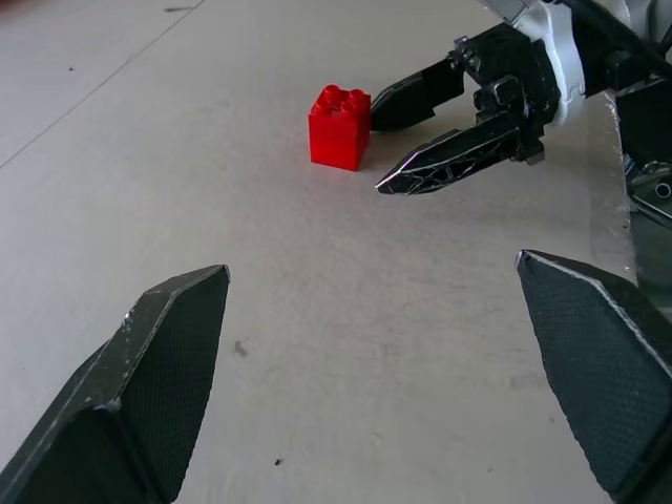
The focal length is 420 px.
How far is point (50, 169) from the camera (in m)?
0.27
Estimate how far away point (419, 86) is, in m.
0.28
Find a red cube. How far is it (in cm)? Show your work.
Location: (339, 118)
Edges: (332, 166), (346, 90)
Apparent size = sqrt((346 - 332)**2 + (166 - 90)**2) = 77 px
Real size ~ 4.7 cm
Distance = focal length * real size / apparent size = 420 * 4.7 / 77 = 25.6 cm
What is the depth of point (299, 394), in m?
0.17
